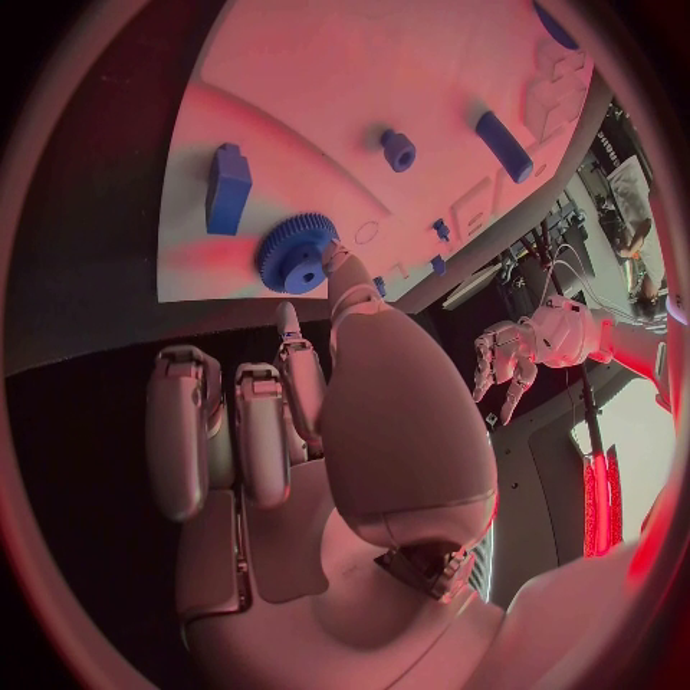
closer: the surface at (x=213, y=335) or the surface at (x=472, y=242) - the surface at (x=213, y=335)
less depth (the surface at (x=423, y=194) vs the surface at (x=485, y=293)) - the surface at (x=423, y=194)
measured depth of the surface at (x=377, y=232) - 15.9 centimetres
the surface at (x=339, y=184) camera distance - 9.9 centimetres
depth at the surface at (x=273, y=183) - 8.0 centimetres
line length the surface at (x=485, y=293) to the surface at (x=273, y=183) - 270.9 centimetres
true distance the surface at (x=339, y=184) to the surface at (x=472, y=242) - 32.2 centimetres
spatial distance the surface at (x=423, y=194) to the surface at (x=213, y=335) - 22.5 centimetres
